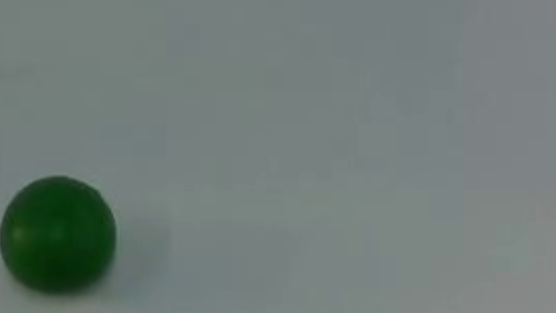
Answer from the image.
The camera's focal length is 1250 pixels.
Q: Does the green ball lie within pixel columns width / 2 to width?
A. yes B. no
A: B
Q: Would tapping the green ball from the left move it closer to the middle of the image?
A. no B. yes
A: B
